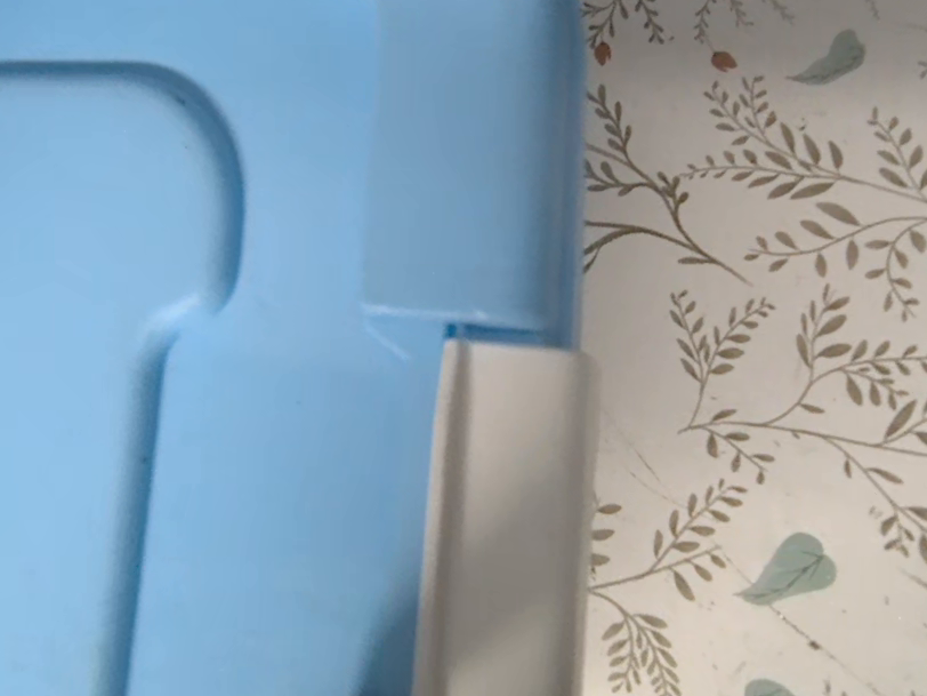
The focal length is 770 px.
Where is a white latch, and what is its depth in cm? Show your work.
Location: (490, 533)
Edge pixels: (415, 675), (580, 685)
Span in pixels = √((580 − 415)² + (685 − 675)²) = 165 px
Actual span ≈ 1.9 cm
Distance = focal length × actual span ÷ span in pixels = 770 × 1.9 ÷ 165 = 8.9 cm
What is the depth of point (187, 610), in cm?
10.0
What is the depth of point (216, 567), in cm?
10.0
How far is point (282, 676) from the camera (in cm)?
9.7
